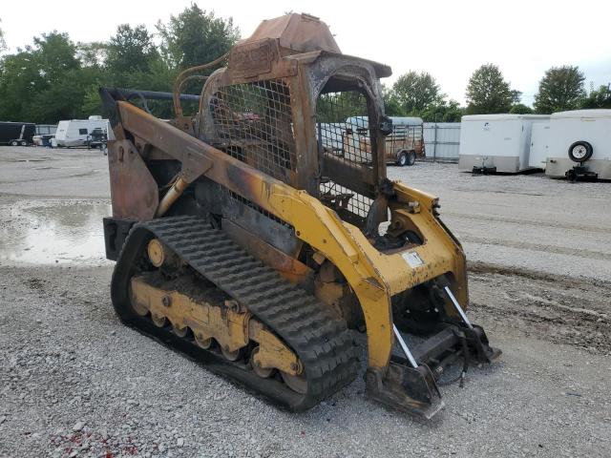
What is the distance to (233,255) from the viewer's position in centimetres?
400

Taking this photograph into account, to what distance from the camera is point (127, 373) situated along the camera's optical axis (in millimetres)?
3848

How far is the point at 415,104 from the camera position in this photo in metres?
76.6

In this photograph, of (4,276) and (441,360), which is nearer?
(441,360)

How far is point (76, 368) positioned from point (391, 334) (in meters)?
2.42

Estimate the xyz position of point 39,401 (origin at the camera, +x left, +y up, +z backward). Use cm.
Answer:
(179, -116, -345)

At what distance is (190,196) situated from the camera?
4684 millimetres

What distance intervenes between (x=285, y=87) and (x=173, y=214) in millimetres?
1753

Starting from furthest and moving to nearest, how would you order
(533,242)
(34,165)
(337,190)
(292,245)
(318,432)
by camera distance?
(34,165) > (533,242) > (337,190) > (292,245) > (318,432)

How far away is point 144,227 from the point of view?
4211mm

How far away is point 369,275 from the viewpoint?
3291mm

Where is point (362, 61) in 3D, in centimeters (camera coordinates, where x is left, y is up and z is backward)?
(-46, 135, -414)

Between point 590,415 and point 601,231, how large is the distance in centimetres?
674

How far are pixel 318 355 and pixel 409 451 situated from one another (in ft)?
2.51

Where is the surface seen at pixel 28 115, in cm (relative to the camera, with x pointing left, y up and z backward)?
(3184, 1299, -5878)

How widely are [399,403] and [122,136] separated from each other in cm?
357

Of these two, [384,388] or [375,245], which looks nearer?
[384,388]

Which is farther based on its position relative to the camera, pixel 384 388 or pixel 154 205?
pixel 154 205

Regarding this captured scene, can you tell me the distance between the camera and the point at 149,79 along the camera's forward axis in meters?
45.5

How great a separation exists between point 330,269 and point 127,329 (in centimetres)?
214

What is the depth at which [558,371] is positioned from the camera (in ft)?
13.1

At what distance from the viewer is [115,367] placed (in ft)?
12.9

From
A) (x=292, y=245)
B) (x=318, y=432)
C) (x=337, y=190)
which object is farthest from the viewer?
(x=337, y=190)
